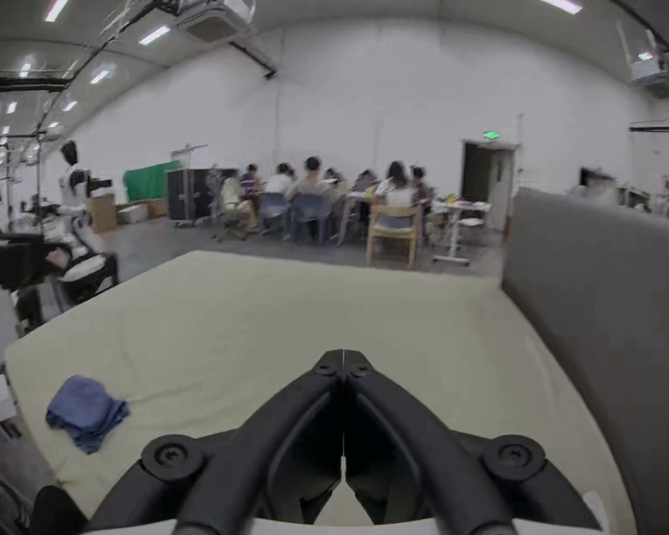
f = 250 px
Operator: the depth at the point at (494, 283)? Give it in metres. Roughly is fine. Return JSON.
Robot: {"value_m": 1.2}
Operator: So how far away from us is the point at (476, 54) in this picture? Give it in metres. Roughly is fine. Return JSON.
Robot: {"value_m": 3.9}
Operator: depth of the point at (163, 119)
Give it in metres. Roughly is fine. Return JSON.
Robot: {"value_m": 6.3}
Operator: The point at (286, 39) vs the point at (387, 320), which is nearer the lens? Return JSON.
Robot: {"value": "point at (387, 320)"}
